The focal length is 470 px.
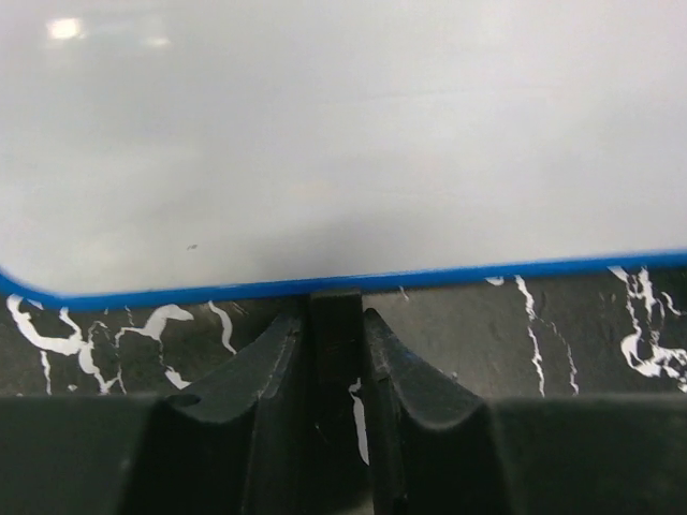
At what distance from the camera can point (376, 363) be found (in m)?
0.10

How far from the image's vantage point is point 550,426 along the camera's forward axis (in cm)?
3.3

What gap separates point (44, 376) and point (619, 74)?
7.39 inches

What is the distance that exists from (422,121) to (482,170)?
0.02 meters

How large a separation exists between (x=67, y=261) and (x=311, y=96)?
0.298ft

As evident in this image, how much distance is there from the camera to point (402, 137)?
12.9 centimetres

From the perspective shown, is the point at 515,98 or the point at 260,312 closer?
the point at 515,98

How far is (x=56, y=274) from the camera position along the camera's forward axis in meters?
0.14

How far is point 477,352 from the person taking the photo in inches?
6.17

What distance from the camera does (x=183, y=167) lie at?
0.422ft

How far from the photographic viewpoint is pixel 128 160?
0.12 metres

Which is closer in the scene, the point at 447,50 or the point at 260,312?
the point at 447,50

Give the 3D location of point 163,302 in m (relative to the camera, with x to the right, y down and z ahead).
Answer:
(-0.058, 0.014, 0.148)

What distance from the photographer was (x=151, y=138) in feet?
0.40

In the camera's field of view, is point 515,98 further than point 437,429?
Yes

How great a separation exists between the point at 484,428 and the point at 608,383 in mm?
151

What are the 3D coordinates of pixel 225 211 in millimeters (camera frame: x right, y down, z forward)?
(-35, -14, 139)

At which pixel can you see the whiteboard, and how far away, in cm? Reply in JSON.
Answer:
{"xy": [344, 140], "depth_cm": 12.8}
